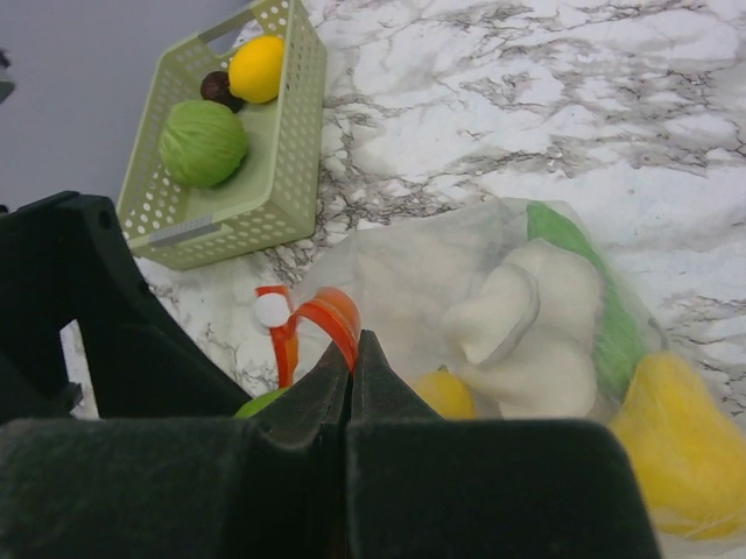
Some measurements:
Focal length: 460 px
Teleop here, how wide is the green cabbage near [203, 144] so I can set the jaws?
Answer: It measures about 0.093m.
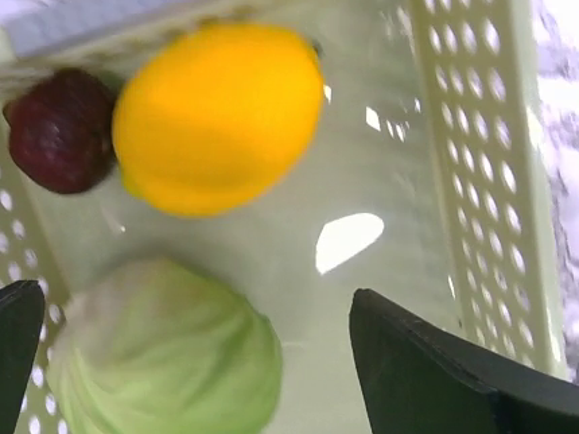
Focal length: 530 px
Teleop here, how wide is the yellow fruit near [217, 117] so I can set the jaws?
Answer: It measures about 0.076m.
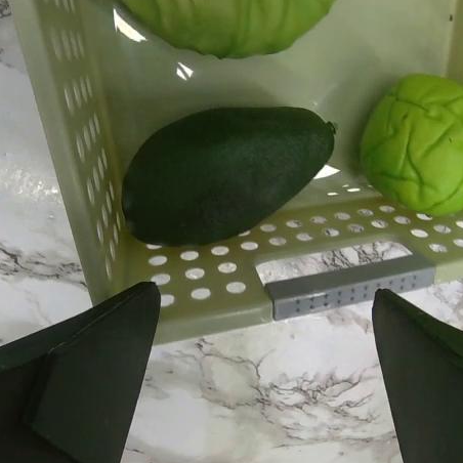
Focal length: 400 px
Teleop here, how wide is the dark green avocado near [218, 170] so I can set the jaws?
Answer: It measures about 0.054m.
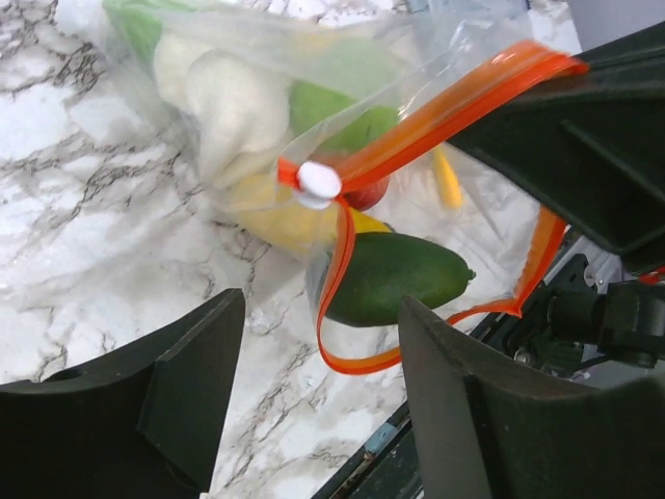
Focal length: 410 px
Teleop here, how wide is the white slider near [319, 181] so I can set the jaws?
Answer: It measures about 0.015m.
